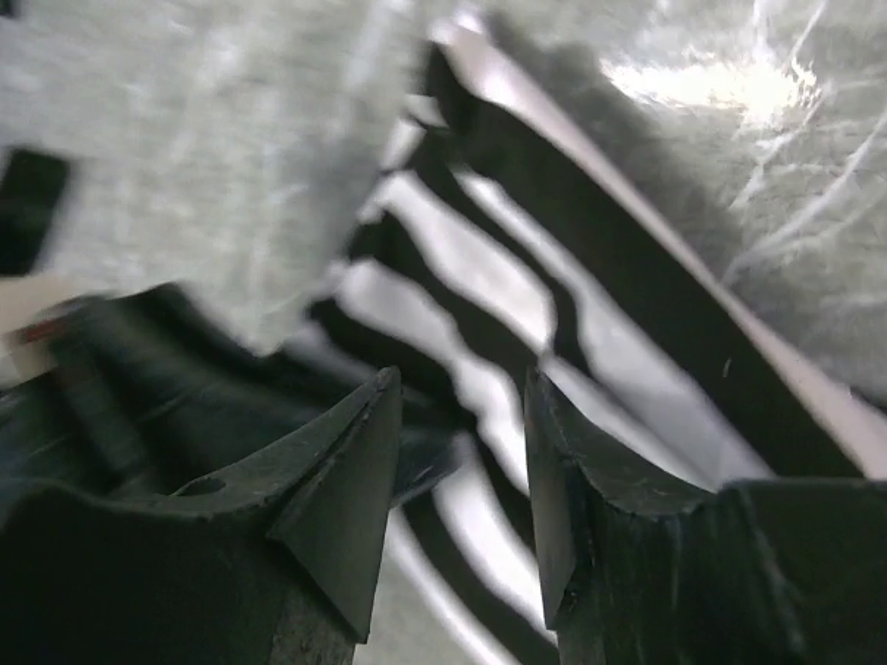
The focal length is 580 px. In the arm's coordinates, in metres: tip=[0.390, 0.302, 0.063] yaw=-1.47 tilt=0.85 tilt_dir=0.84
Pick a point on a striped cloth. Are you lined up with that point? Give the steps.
Striped cloth: at (504, 254)
Going straight down, the gripper lands at: (541, 342)
Offset right in the image ≈ -0.012 m
Offset up in the image ≈ 0.026 m
Image right, in the arm's axes = (cos(yaw), sin(yaw)) = (cos(-1.47), sin(-1.47)) = (0.101, -0.995)
Image up, in the arm's axes = (-sin(yaw), cos(yaw)) = (0.995, 0.101)
Move = offset right × image right + offset up × image up = -0.012 × (0.101, -0.995) + 0.026 × (0.995, 0.101) = (0.025, 0.015) m
Goal = tip + move = (0.390, 0.302) + (0.025, 0.015) = (0.415, 0.317) m
Length of the move = √(0.025² + 0.015²) = 0.029 m
Lined up (within 0.02 m)? 0.029 ≥ 0.02, so no
